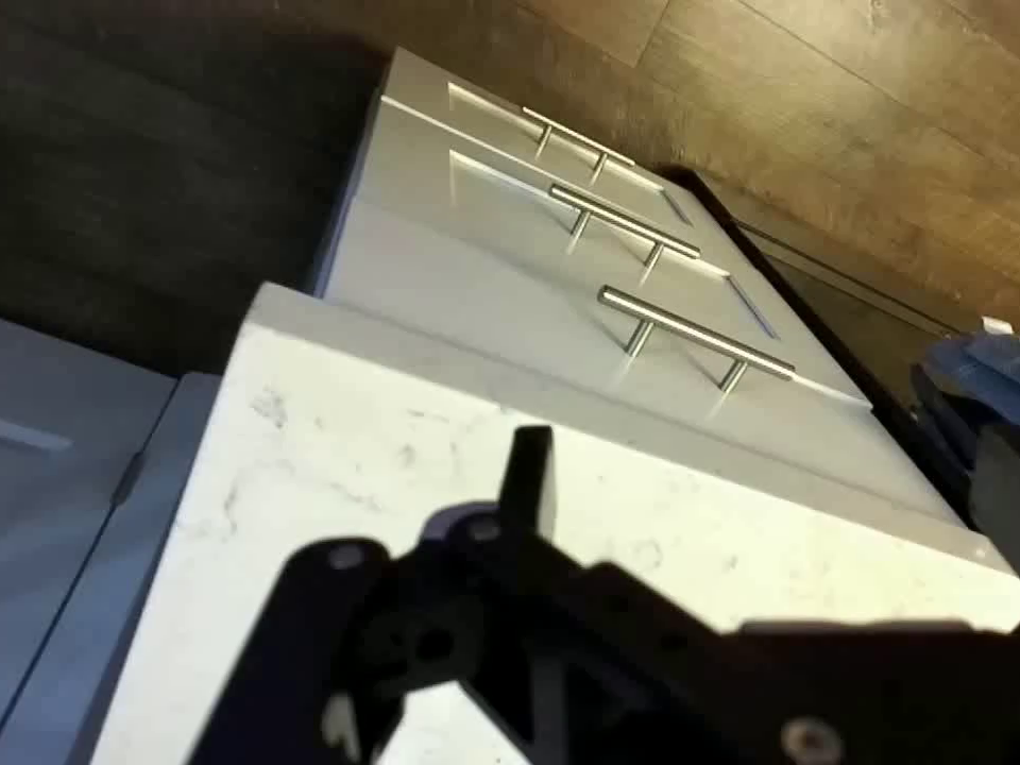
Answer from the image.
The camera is 293mm above the counter.
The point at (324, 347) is 0mm above the counter.
